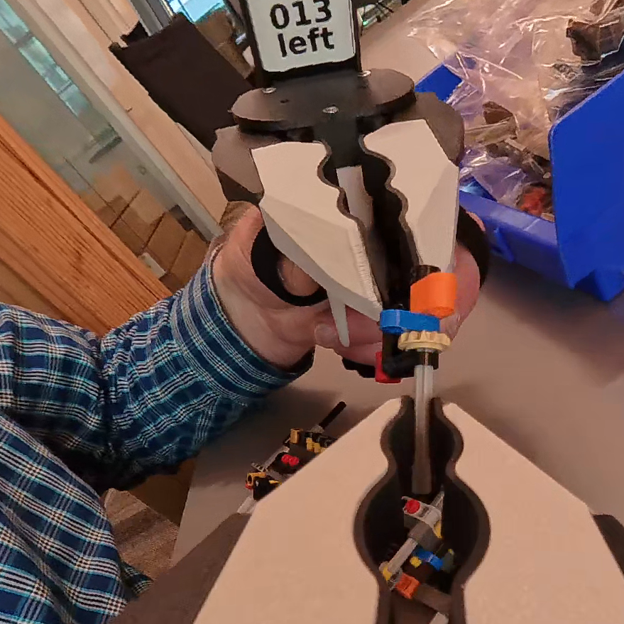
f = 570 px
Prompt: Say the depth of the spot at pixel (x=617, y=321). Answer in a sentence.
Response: From where the picture was taken, the spot at pixel (x=617, y=321) is about 0.28 meters away.

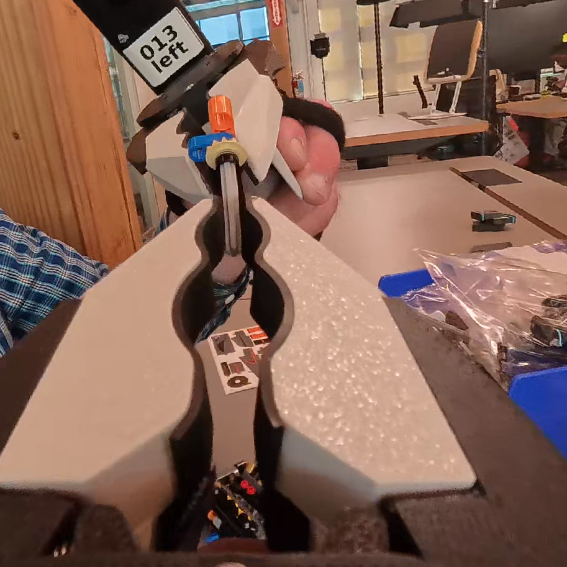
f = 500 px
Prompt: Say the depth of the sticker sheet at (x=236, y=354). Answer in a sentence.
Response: From where the picture was taken, the sticker sheet at (x=236, y=354) is about 0.63 meters away.

